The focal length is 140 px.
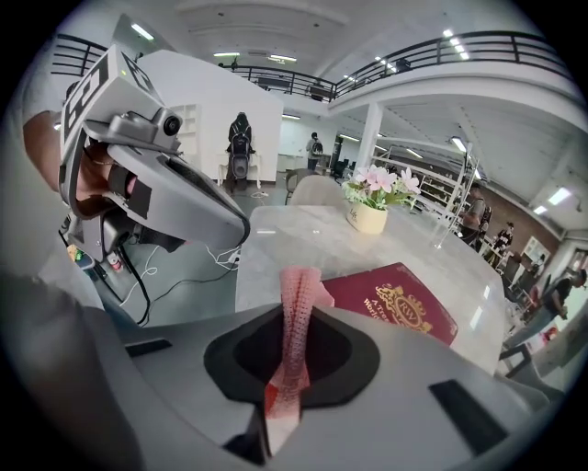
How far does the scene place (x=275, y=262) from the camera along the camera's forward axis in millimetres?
247

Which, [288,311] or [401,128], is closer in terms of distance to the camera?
[288,311]

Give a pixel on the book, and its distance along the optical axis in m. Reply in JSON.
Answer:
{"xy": [404, 308], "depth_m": 0.140}

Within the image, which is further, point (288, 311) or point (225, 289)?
point (225, 289)

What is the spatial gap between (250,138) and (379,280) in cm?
309.8

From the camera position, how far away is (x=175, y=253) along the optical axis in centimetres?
109.4

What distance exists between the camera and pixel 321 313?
0.081 meters

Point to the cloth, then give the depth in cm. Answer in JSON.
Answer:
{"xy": [296, 314], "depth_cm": 8.2}

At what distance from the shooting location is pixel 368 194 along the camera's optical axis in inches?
14.46

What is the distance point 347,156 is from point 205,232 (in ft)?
18.988

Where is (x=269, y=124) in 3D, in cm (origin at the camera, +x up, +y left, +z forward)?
(247.6, 61.5, 263.6)

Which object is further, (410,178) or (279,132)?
(279,132)

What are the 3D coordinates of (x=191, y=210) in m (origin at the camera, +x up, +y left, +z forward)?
(0.014, 0.060, 0.068)

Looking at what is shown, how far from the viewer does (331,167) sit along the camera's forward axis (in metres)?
4.930

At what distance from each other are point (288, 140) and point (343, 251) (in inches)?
202.64

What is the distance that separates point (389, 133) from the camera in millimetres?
3722

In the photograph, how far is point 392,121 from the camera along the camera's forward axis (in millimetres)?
2862

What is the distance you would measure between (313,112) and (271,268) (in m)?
5.200

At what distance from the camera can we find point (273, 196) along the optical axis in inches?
110.04
